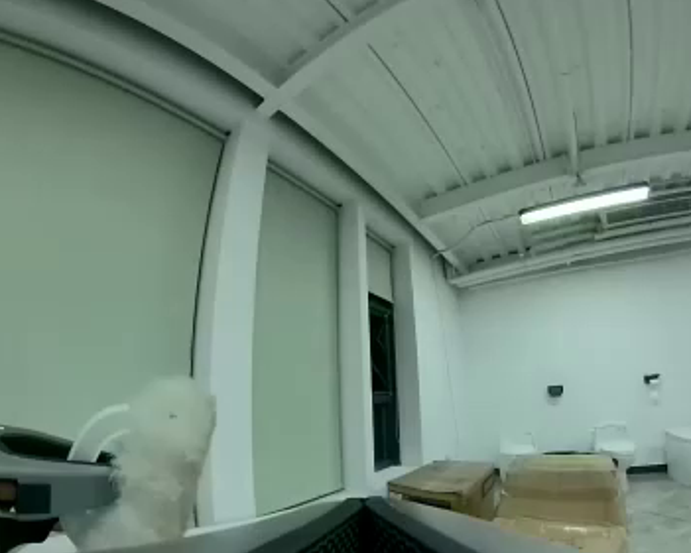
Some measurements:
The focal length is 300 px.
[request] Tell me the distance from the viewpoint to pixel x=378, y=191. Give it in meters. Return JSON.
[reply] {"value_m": 2.75}
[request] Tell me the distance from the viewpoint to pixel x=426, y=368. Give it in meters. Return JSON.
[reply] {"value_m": 2.63}
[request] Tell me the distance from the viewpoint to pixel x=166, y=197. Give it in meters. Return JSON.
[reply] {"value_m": 1.44}
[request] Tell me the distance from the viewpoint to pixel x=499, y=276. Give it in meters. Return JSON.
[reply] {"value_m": 3.52}
